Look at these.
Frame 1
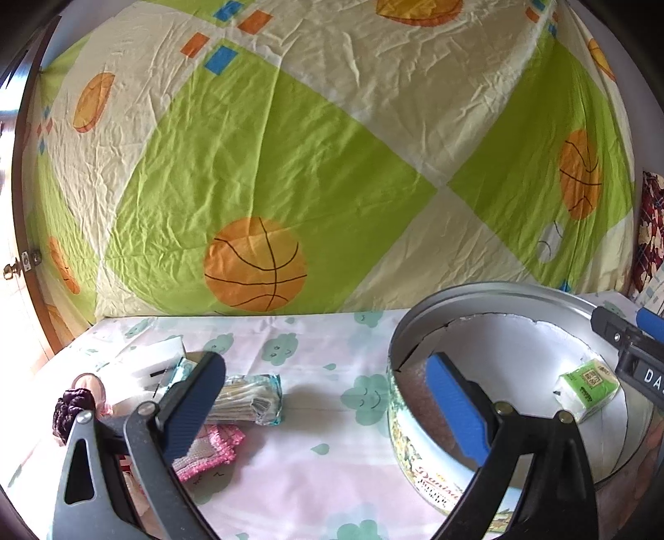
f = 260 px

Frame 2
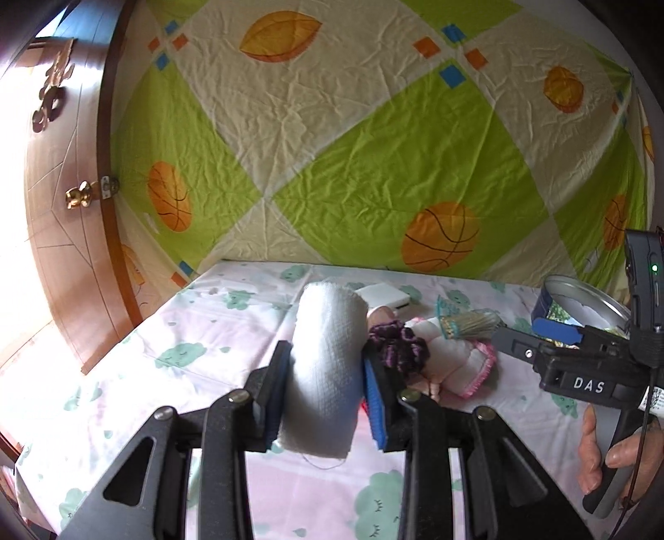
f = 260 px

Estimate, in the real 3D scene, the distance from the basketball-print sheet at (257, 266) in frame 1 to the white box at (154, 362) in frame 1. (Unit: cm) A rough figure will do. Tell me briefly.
roughly 18 cm
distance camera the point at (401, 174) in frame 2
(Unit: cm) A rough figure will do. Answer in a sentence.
The point at (401, 174) in frame 2 sits about 36 cm away.
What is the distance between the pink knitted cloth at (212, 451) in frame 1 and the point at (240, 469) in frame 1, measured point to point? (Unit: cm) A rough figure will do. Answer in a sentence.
The distance is about 3 cm.
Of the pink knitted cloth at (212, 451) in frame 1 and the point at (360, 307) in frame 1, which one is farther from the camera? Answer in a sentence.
It would be the point at (360, 307) in frame 1.
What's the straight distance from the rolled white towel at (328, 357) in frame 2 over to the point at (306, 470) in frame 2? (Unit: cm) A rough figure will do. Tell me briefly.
About 13 cm.
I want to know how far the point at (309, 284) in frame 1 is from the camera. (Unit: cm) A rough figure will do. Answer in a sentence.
It's 35 cm away.
